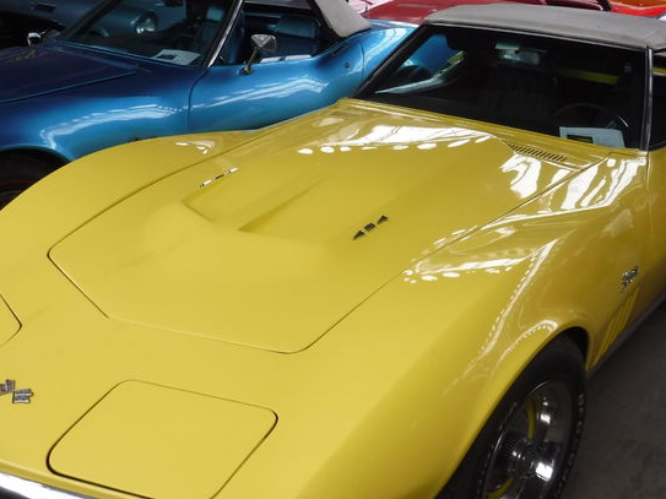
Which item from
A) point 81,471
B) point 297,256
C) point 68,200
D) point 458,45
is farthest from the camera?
point 458,45

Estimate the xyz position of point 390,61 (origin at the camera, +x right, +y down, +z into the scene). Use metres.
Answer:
(0.24, -0.77, 3.33)

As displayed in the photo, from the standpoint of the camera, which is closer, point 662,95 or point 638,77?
point 638,77

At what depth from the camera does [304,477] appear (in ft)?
5.09

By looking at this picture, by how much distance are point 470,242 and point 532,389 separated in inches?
16.8

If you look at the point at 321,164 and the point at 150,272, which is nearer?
the point at 150,272

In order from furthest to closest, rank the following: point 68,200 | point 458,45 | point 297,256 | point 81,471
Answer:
point 458,45 > point 68,200 > point 297,256 > point 81,471

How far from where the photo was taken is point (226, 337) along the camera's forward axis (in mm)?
1870

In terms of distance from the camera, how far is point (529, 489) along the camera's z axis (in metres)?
2.20

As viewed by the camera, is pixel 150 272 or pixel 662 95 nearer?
pixel 150 272

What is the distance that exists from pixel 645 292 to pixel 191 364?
5.26 ft

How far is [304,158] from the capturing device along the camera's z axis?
2.72m

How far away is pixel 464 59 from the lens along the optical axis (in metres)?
3.20

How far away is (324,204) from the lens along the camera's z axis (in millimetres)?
2400

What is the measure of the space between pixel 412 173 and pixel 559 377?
81 centimetres

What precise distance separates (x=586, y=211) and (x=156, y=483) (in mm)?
1425

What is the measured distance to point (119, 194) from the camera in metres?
2.57

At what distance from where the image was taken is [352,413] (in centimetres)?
164

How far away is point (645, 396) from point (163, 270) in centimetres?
188

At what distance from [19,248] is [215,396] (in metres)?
0.97

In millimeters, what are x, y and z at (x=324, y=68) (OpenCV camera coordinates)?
(-48, -1061, 4759)

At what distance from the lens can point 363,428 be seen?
5.32ft

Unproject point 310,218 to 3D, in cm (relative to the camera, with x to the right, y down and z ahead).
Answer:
(-6, -9, 232)
